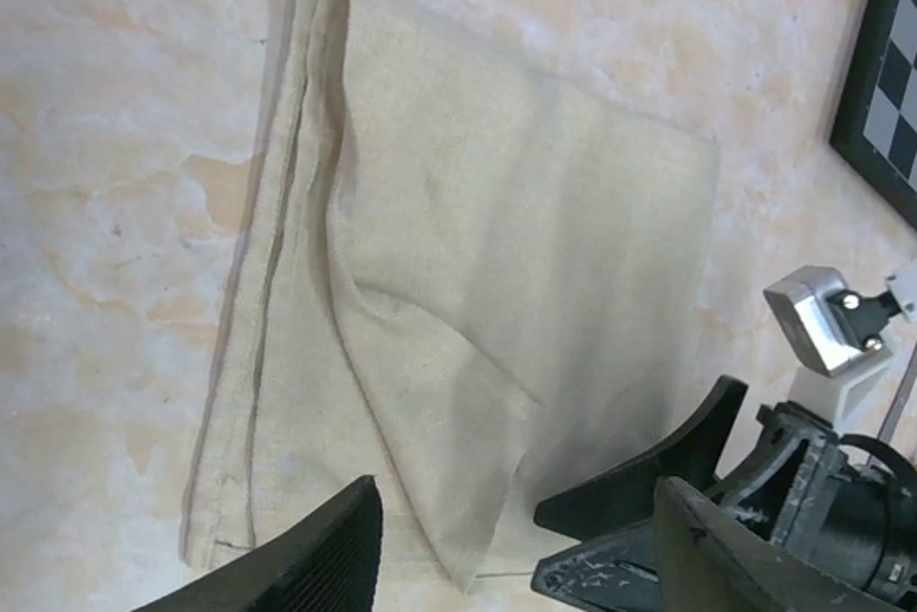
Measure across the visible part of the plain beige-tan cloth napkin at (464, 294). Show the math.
Real span ≈ 23.0 cm
Endpoints: (416, 544), (511, 57)
Span in the image = √((511 − 416)² + (544 − 57)²) = 496 px
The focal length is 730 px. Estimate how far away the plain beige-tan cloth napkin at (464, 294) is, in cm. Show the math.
Distance from the camera = focal length × real span / span in the image = 730 × 23.0 / 496 = 33.9 cm
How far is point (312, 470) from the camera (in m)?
0.30
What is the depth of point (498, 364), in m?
0.35
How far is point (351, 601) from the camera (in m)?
0.12
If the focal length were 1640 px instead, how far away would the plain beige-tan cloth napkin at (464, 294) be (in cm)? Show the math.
Distance from the camera = focal length × real span / span in the image = 1640 × 23.0 / 496 = 76.0 cm
